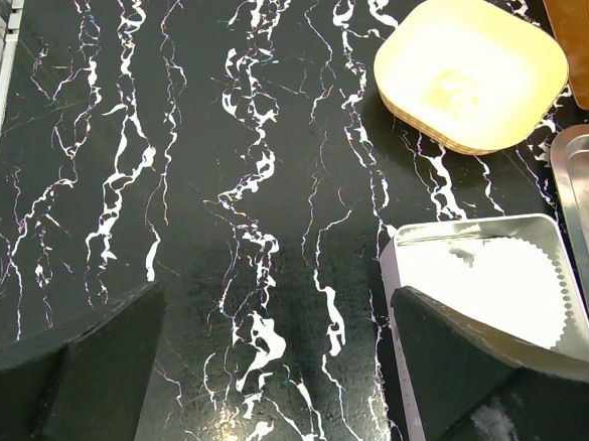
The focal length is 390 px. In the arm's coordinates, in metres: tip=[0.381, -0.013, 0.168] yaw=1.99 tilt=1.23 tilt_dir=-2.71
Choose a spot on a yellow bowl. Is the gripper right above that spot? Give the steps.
Yellow bowl: pixel (467, 72)
Going straight down, the gripper lands at: (289, 345)
Offset right in the image ~ 0.165 m
Offset up in the image ~ 0.247 m
Image right, in the arm's axes = (cos(yaw), sin(yaw)) = (cos(1.99), sin(1.99)) = (-0.407, 0.913)
Image up, in the arm's axes = (-sin(yaw), cos(yaw)) = (-0.913, -0.407)
Move = offset right * image right + offset up * image up = 0.165 * (-0.407, 0.913) + 0.247 * (-0.913, -0.407) = (-0.293, 0.050) m
Target = tip + move = (0.381, -0.013) + (-0.293, 0.050) = (0.088, 0.037) m
Distance to move = sqrt((-0.293)**2 + 0.050**2) = 0.297 m
Lined up (within 0.02 m)? 0.297 >= 0.02, so no
